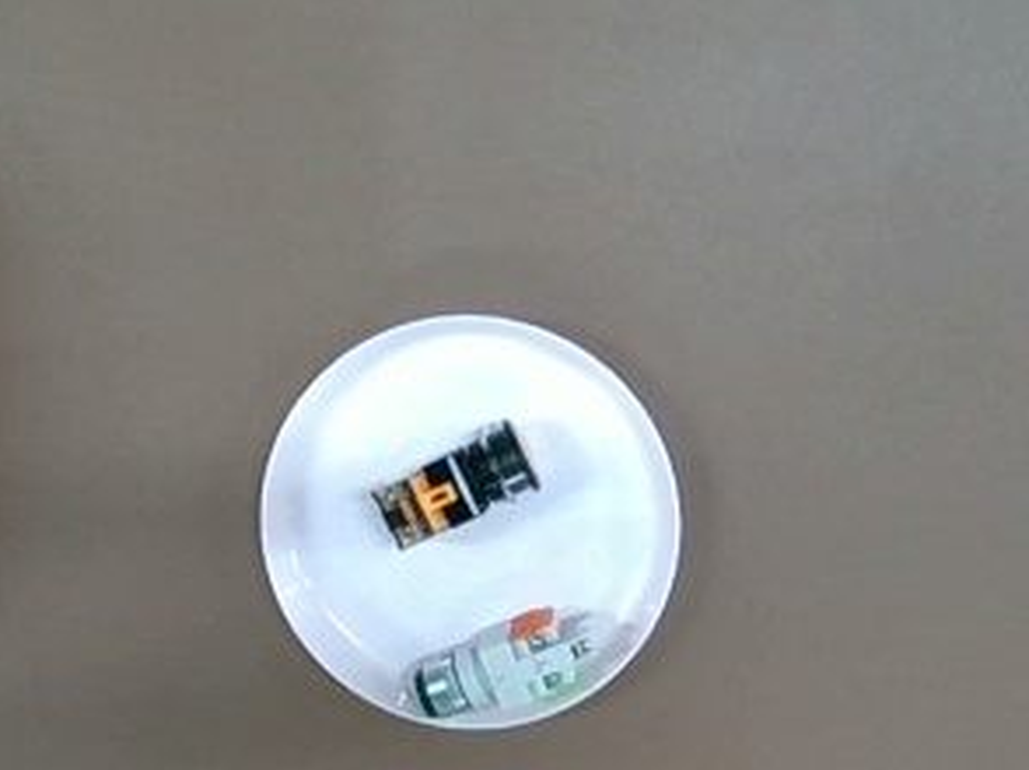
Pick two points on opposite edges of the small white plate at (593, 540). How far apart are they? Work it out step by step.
Physical span ≈ 18.3 cm
Edges: (264, 523), (680, 523)
Apparent span = 680 − 264 = 416 px
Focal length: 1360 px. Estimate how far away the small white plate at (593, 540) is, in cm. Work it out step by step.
Distance from the camera = focal length × physical span ÷ apparent span = 1360 × 18.3 ÷ 416 = 59.8 cm
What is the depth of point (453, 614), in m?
0.610
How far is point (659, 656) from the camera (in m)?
0.617
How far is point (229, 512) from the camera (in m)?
0.616
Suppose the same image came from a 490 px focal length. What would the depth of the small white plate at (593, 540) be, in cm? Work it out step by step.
Distance from the camera = focal length × physical span ÷ apparent span = 490 × 18.3 ÷ 416 = 21.6 cm
